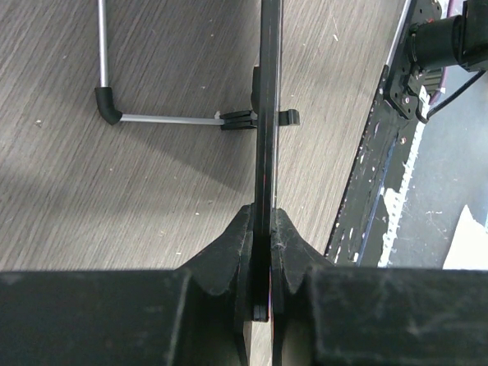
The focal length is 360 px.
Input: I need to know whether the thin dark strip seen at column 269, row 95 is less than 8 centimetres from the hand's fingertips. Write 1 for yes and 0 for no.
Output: 1
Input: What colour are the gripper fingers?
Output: The gripper fingers are black.
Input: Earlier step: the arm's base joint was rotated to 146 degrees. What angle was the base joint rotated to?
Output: 146 degrees.
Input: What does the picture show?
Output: Black gripper fingers hold a thin, dark strip above a greyish wooden surface, with a bent metal rod with black fittings lying nearby.
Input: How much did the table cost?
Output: The photo can't show what the table cost.
